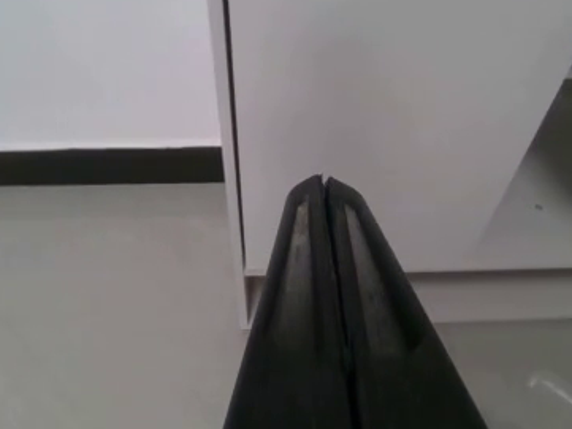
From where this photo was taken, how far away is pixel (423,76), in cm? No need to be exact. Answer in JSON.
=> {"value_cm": 39}
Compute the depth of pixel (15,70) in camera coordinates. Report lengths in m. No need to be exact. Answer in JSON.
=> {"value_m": 0.67}
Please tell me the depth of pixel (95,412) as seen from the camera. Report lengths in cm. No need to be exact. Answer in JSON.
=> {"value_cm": 62}
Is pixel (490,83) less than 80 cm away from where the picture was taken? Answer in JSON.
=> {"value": true}
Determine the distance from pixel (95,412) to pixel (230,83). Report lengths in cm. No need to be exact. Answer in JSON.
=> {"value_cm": 46}
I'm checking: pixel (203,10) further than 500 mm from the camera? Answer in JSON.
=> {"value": true}
